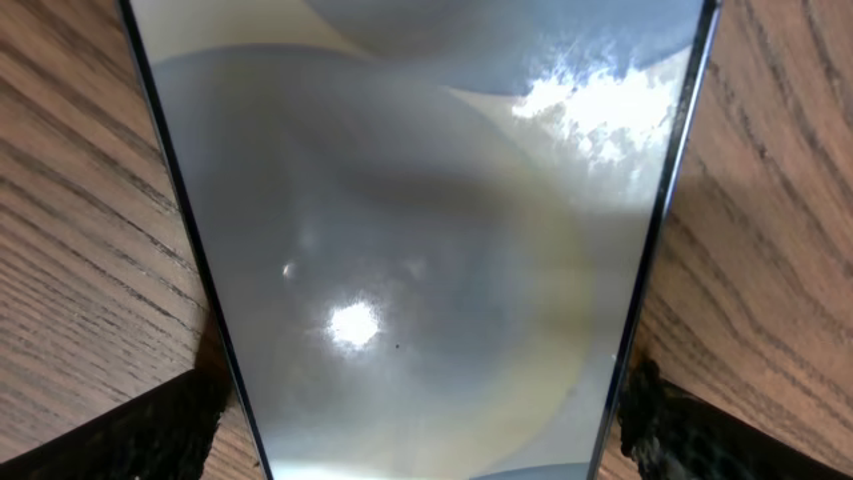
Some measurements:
To point right at the phone @ (427, 228), I need to shift 0.1 cm to the right and 4.1 cm up.
